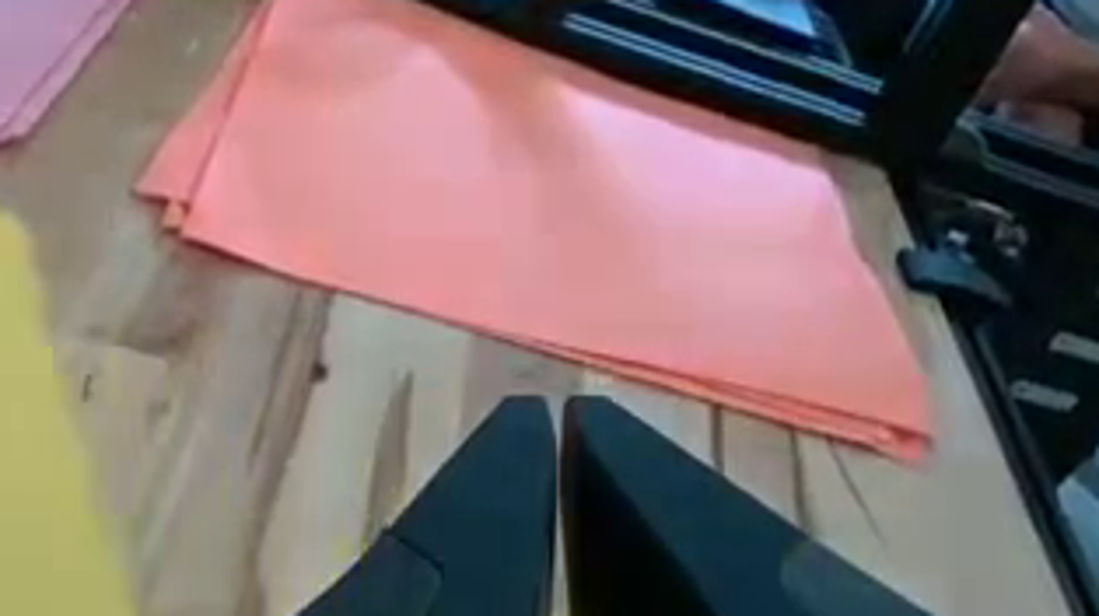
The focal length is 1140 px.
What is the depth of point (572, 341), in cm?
43.4
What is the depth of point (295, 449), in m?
0.36
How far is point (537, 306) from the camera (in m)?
0.45
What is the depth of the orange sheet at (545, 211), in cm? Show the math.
True size ≈ 32.9 cm
Opposite edges: (210, 85), (907, 348)
Apparent size = √((907 − 210)² + (348 − 85)²) = 745 px
Distance from the camera = focal length × true size ÷ apparent size = 1140 × 32.9 ÷ 745 = 50.3 cm
